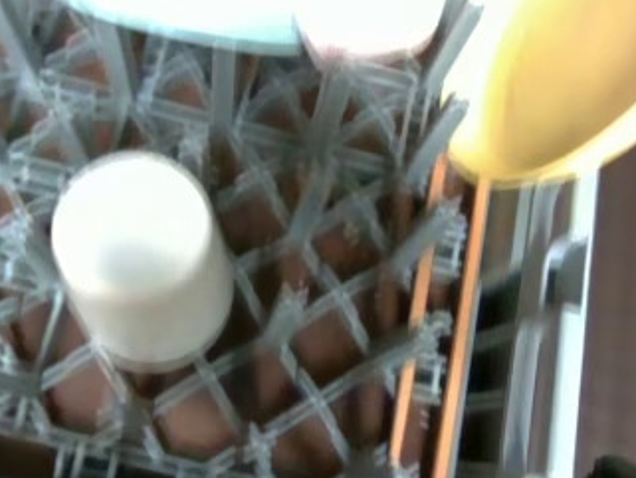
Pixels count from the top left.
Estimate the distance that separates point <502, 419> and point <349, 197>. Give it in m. 0.134 m.
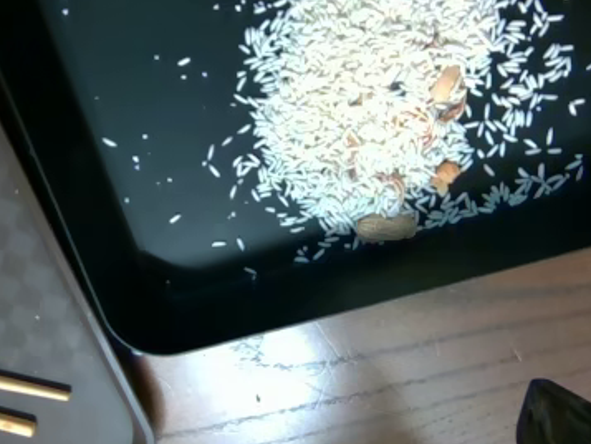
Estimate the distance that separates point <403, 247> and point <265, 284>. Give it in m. 0.067 m.
